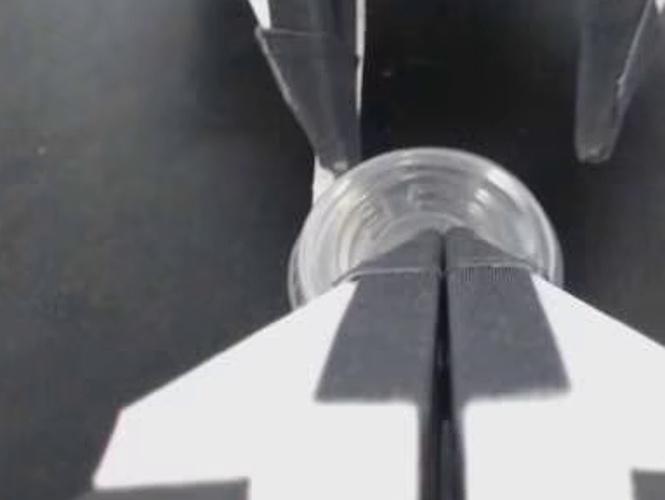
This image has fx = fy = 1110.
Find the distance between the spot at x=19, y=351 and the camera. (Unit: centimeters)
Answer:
Around 21.5 cm.
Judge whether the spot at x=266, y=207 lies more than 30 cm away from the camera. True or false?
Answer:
False
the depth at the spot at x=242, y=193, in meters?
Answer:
0.228 m from the camera.
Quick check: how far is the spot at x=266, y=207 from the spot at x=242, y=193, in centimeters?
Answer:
0.6 cm
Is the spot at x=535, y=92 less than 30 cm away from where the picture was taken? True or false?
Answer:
True
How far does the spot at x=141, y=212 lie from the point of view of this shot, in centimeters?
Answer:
Estimated at 22.7 cm.
